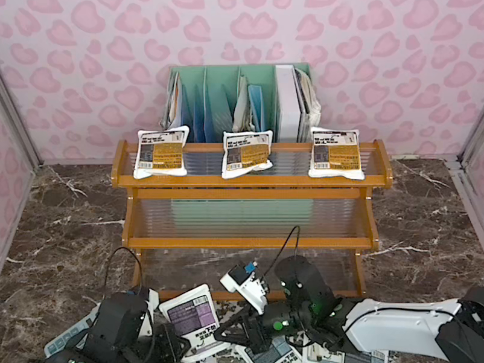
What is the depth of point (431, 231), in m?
1.09
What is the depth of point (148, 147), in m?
0.82
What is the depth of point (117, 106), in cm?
114.6
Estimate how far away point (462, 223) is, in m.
1.10
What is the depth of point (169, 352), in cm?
71.2
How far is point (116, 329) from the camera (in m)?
0.62
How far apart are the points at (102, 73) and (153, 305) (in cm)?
59.0
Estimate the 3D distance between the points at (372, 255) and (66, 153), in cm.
85.9
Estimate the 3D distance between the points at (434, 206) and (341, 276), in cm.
32.8
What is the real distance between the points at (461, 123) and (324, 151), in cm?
59.4
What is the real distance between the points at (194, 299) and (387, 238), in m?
0.51
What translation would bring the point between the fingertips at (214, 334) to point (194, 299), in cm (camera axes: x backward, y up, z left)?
-2.7, 5.7, 3.9
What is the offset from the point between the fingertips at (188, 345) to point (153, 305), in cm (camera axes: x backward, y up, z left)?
3.6, 8.1, 5.7
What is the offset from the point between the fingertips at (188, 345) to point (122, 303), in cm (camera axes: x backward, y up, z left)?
17.0, 11.6, 7.9
